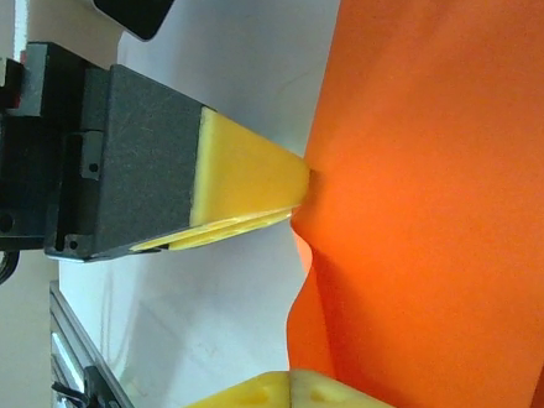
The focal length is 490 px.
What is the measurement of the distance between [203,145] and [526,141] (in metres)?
0.086

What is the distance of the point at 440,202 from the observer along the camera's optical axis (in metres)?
0.133

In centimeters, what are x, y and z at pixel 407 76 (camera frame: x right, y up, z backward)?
(4.1, 3.9, -14.8)

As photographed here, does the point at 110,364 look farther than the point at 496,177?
Yes

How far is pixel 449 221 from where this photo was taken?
13.1cm

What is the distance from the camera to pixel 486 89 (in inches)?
4.95

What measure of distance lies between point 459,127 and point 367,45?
0.048m

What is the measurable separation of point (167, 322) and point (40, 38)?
20.1 centimetres

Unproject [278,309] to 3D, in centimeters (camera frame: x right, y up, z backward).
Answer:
(0.3, -4.6, -21.1)

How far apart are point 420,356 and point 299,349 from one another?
3.7 centimetres

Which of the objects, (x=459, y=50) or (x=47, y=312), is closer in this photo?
(x=459, y=50)

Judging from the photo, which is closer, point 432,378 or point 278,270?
point 432,378

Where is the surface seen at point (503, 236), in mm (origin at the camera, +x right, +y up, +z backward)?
(58, -8, -119)

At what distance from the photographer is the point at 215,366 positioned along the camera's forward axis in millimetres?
264

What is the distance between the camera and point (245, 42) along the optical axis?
0.742 ft

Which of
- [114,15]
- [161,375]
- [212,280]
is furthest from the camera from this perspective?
[161,375]

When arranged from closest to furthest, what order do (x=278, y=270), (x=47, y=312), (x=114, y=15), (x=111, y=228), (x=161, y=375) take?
(x=111, y=228)
(x=114, y=15)
(x=278, y=270)
(x=161, y=375)
(x=47, y=312)

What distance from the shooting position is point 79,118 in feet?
0.536

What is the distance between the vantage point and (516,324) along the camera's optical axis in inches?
4.55

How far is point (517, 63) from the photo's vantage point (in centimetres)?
11.9

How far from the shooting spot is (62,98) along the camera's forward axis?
158mm

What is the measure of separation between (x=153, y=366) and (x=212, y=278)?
0.407 ft
